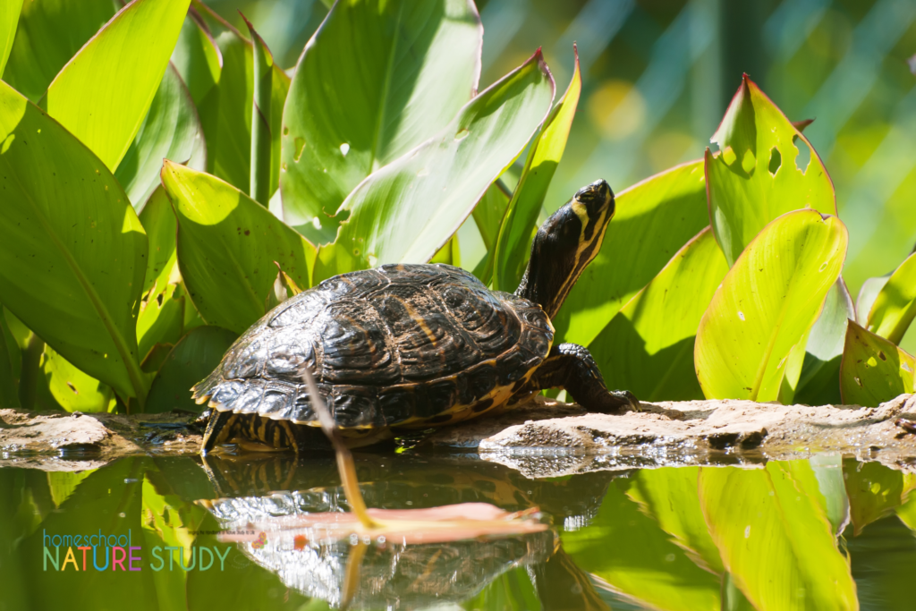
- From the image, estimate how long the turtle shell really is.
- 19.2 cm.
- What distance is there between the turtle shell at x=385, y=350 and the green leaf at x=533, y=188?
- 15.9 cm.
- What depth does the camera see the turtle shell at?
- 49.4 cm.
